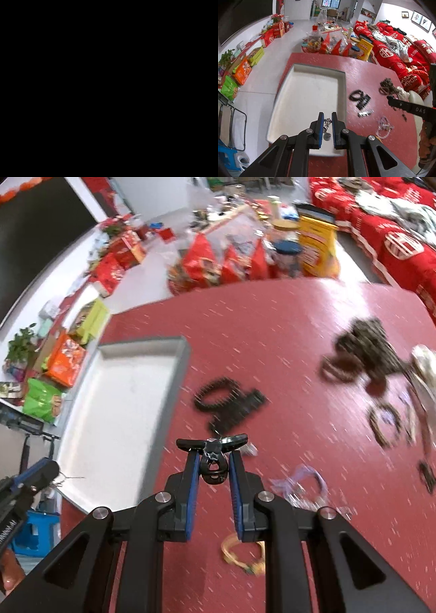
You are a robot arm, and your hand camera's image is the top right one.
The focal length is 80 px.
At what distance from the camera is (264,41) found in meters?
1.17

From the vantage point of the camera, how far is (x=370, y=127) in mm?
254

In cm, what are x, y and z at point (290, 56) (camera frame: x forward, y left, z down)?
(37.2, 19.2, -18.9)

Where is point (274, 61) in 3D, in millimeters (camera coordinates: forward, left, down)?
(1107, 884, -519)

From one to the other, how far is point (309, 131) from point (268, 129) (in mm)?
200

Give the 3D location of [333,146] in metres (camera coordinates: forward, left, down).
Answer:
(0.206, -0.015, 0.154)

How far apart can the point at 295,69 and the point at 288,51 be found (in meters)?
1.32

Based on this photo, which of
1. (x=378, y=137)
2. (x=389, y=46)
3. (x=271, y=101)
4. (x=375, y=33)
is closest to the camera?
(x=378, y=137)

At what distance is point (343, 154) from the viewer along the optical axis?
179mm

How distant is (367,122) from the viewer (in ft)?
0.86

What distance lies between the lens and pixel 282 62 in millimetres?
1119

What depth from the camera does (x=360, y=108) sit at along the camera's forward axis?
0.940 ft

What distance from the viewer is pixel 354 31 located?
82.96 inches

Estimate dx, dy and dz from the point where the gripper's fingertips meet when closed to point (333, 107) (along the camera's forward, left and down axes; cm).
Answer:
(14.0, -1.9, 1.1)

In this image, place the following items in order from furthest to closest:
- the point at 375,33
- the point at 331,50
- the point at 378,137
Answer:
1. the point at 375,33
2. the point at 331,50
3. the point at 378,137

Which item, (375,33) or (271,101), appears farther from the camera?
(375,33)

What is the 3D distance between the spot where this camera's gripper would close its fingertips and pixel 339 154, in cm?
15.0

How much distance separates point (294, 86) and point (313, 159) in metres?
0.25

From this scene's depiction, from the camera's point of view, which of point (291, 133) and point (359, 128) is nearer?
point (291, 133)

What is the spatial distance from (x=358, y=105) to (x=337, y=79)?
0.437 ft

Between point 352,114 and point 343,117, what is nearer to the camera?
point 343,117

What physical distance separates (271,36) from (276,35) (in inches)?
8.03

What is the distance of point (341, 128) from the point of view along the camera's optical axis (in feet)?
0.28

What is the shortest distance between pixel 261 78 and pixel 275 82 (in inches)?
10.72

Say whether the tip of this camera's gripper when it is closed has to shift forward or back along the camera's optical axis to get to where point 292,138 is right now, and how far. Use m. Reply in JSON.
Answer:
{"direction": "back", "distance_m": 0.061}

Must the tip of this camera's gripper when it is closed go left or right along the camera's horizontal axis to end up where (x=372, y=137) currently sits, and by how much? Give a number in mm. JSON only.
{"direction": "right", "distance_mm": 41}

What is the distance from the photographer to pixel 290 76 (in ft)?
0.98
